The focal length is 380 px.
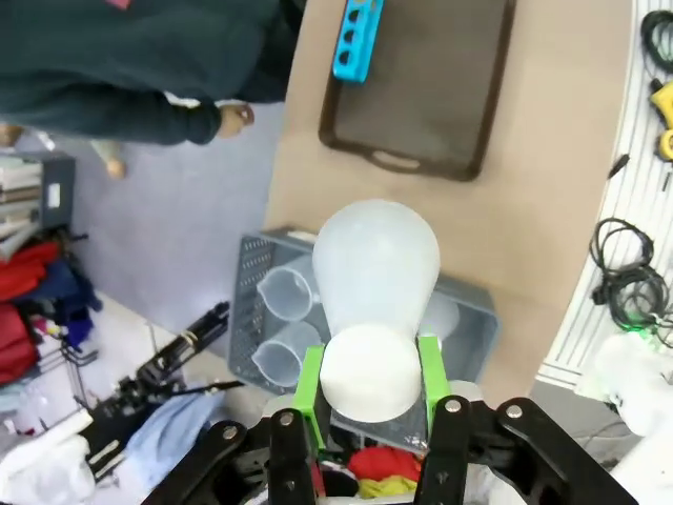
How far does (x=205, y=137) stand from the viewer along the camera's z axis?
78.4 cm

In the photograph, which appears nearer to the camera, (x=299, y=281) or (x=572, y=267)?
(x=572, y=267)

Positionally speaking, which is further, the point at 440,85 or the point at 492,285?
the point at 492,285

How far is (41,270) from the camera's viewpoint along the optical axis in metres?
1.99

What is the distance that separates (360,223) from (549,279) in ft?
1.73

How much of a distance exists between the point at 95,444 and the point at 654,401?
2240 millimetres

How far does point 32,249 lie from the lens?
6.512ft

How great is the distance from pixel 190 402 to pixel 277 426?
211.2 cm

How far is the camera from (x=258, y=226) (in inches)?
72.03

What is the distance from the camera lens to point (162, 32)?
0.47 m

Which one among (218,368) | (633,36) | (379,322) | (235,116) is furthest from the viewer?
(218,368)

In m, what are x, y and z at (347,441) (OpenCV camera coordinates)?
(0.042, 0.931, 1.795)

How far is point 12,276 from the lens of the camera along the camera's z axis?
174.7 centimetres

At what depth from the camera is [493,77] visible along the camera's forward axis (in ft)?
1.79

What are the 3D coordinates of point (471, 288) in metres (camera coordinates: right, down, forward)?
(0.227, 0.052, 0.627)

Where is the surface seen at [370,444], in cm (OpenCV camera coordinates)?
(16.3, 96.7, 182.3)

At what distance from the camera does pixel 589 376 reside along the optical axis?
0.72m

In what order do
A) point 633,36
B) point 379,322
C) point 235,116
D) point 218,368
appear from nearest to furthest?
point 379,322 → point 633,36 → point 235,116 → point 218,368

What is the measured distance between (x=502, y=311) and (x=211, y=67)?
0.69m

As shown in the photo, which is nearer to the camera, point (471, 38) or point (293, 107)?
point (471, 38)

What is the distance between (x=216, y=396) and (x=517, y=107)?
6.781ft

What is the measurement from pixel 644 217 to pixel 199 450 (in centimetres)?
87.0

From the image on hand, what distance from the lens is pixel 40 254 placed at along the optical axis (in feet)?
6.75
